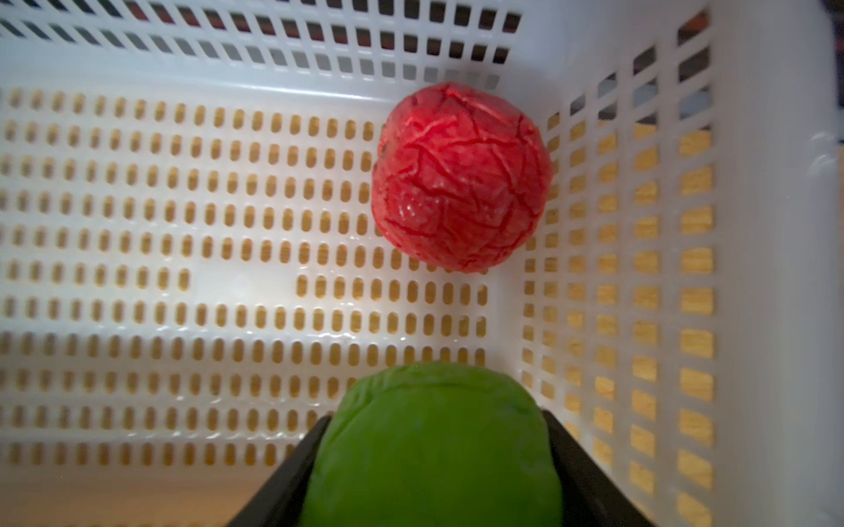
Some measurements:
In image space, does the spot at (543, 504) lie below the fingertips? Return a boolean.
true
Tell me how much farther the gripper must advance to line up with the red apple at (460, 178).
30mm
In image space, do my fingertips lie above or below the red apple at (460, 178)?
below
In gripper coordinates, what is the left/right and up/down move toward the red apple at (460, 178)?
right 10mm; up 68mm
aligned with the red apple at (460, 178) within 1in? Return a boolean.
false
